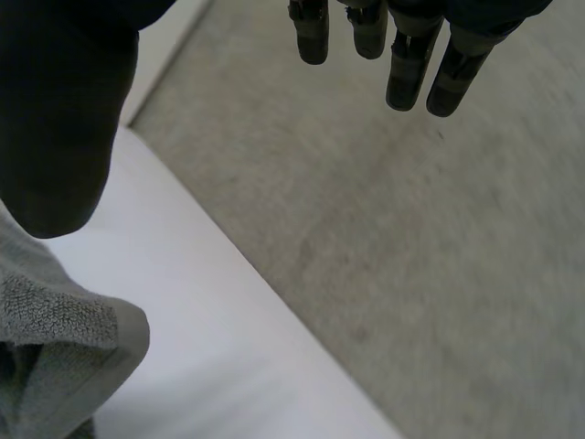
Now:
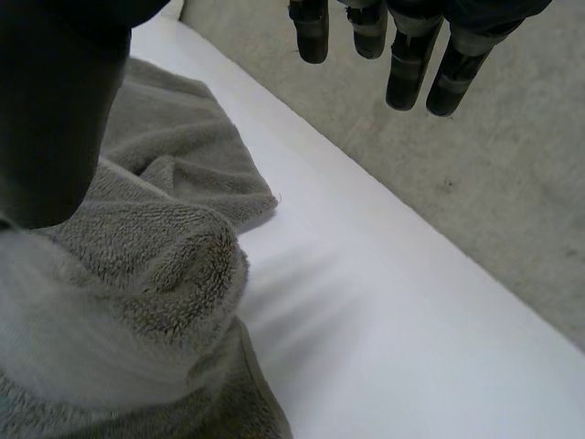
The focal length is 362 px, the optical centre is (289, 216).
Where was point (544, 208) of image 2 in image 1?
[445, 370]
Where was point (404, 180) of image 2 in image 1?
[322, 321]
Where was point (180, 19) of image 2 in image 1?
[131, 126]
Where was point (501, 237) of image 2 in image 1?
[408, 393]
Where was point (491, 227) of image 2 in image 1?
[399, 382]
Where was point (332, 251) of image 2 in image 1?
[231, 421]
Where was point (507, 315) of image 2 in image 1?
out of view
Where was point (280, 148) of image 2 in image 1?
[200, 284]
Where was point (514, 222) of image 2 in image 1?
[419, 380]
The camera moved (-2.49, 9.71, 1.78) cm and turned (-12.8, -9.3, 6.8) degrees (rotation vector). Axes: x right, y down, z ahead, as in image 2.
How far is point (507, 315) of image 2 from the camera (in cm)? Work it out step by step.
Match in image 1: out of view, so can't triangulate
Estimated depth ≈ 52.2 cm
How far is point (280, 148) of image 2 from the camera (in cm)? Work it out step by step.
Match in image 1: (200, 284)
Lens distortion: small
Corrected for the turn = (200, 284) rotated by (12.8, 9.3, -6.8) degrees = (265, 208)
Parallax in y = 208 − 148 = 60 px
Pixels from centre = 208 − 216 = -8 px
Depth = (focal length × move down − pixels from centre × move ahead) ÷ parallax = (362 × 9.71 − (-8) × 1.78) ÷ 60 = (3515.02 − (-14.24)) ÷ 60 = 3529.26 ÷ 60 = 58.8 cm
